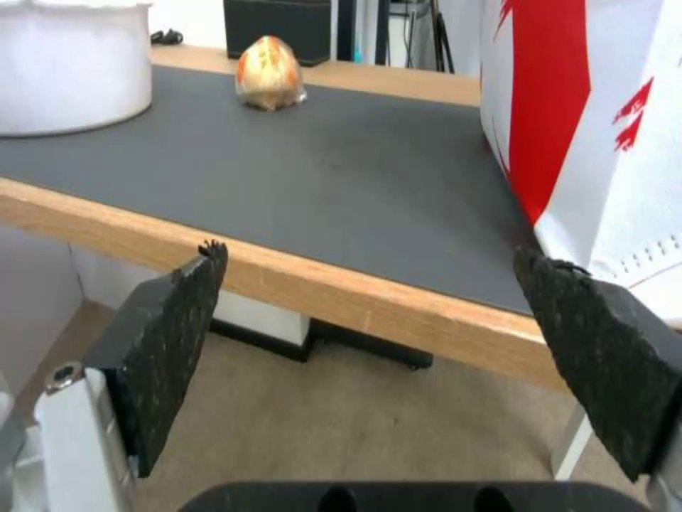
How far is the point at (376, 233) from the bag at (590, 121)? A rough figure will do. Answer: 0.14 metres
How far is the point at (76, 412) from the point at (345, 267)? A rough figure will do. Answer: 0.18 metres
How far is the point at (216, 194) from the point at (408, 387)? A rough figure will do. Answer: 1.00 metres
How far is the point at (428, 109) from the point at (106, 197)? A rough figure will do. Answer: 0.42 metres
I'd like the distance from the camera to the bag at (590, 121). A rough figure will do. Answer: 0.17 metres
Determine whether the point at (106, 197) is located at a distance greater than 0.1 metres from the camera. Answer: yep
